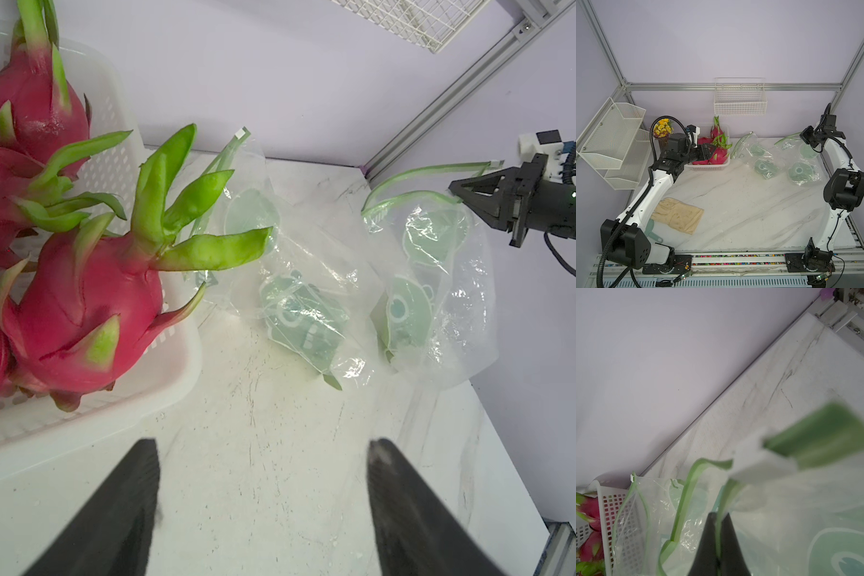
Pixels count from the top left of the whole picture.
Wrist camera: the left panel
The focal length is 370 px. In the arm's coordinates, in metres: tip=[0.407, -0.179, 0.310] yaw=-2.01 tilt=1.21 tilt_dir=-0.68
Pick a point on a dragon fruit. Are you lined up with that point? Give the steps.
Dragon fruit: pixel (87, 314)
Where the gripper would land if it went straight down: (70, 528)
Offset right in the picture ≈ -0.043 m, after correcting for the viewing angle (in raw pixels, the point is right of the landing spot)
Offset up in the picture ≈ 0.098 m
Picture right, in the arm's axes = (cos(yaw), sin(yaw)) = (cos(-2.01), sin(-2.01)) = (-0.425, -0.905)
Picture up, in the arm's axes = (-sin(yaw), cos(yaw)) = (0.905, -0.425)
Move = offset right × picture right + offset up × picture up = -0.043 × (-0.425, -0.905) + 0.098 × (0.905, -0.425) = (0.107, -0.003) m
Target = tip + move = (0.407, -0.179) + (0.107, -0.003) = (0.514, -0.182) m
Length of the move = √(0.107² + (-0.003)²) = 0.107 m
Lined up (within 0.02 m)? 0.107 ≥ 0.02, so no
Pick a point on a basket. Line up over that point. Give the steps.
Basket: pixel (172, 382)
Where the gripper would land if it went straight down: (70, 528)
Offset right in the picture ≈ 0.030 m
Offset up in the picture ≈ 0.082 m
Picture right, in the arm's axes = (cos(yaw), sin(yaw)) = (cos(-2.01), sin(-2.01)) = (-0.425, -0.905)
Picture up, in the arm's axes = (-sin(yaw), cos(yaw)) = (0.905, -0.425)
Move = offset right × picture right + offset up × picture up = 0.030 × (-0.425, -0.905) + 0.082 × (0.905, -0.425) = (0.061, -0.062) m
Target = tip + move = (0.407, -0.179) + (0.061, -0.062) = (0.468, -0.241) m
Length of the move = √(0.061² + (-0.062)²) = 0.087 m
Already lined up (within 0.02 m)? 0.087 ≥ 0.02, so no
